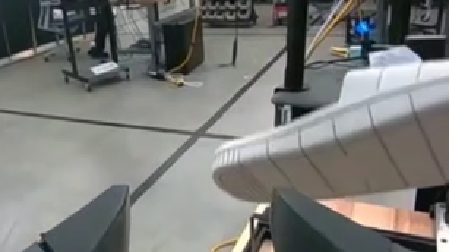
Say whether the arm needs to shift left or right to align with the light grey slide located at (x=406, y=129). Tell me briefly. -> Right, I think.
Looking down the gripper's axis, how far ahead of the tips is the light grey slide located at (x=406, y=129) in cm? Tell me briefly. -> 18 centimeters forward.
